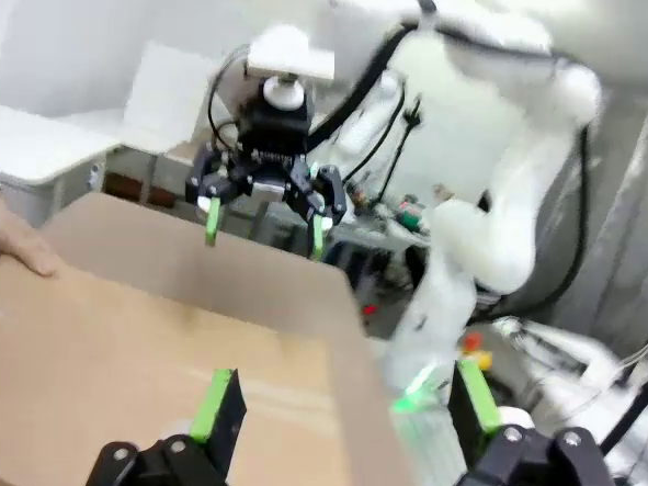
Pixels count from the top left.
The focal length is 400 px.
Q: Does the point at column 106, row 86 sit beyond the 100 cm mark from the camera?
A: Yes.
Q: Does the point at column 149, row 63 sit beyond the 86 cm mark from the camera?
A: Yes.
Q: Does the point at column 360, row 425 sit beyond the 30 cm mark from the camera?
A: Yes.
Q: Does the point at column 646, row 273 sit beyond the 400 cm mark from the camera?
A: No.
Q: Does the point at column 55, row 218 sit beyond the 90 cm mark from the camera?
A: No.
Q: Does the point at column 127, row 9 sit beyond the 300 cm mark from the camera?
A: No.
